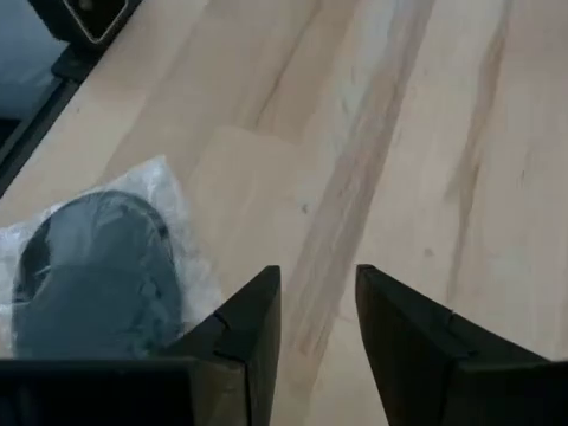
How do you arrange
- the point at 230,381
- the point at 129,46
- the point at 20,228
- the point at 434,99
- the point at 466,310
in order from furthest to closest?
1. the point at 129,46
2. the point at 434,99
3. the point at 20,228
4. the point at 466,310
5. the point at 230,381

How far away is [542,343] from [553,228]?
5.6cm

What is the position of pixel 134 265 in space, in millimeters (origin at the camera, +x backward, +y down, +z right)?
(-181, 25, -71)

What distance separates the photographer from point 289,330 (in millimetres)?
170

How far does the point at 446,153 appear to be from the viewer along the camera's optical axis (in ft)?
0.667

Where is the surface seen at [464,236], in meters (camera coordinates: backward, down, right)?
(-0.185, 0.011, 0.087)

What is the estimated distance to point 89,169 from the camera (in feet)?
0.672

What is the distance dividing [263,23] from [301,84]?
0.055 metres

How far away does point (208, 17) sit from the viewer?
0.247 m

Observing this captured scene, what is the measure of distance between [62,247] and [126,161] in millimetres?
55

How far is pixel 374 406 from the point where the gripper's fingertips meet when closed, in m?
0.082

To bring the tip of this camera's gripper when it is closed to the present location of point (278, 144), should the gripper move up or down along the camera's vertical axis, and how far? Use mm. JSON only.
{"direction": "up", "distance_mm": 56}

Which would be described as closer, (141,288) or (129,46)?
(141,288)

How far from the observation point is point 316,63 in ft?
0.754

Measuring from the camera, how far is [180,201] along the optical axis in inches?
7.72

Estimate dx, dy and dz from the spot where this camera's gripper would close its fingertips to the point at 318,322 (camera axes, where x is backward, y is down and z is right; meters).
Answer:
(-0.062, 0.030, 0.006)

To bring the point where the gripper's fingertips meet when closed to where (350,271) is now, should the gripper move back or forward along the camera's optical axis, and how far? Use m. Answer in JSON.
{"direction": "forward", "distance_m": 0.071}

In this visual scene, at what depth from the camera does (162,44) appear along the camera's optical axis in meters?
0.239

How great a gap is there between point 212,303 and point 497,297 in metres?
0.130

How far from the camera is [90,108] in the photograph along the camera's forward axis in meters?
0.221

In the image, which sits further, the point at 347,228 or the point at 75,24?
the point at 75,24

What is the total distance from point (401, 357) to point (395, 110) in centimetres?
16.9

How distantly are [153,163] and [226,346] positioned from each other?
16.3 centimetres

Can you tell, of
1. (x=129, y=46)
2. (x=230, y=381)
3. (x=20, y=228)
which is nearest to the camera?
(x=230, y=381)

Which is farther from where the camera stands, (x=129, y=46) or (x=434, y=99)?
(x=129, y=46)

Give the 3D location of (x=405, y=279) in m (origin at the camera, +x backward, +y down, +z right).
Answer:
(-0.178, 0.031, 0.056)

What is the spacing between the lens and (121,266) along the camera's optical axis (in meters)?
0.180
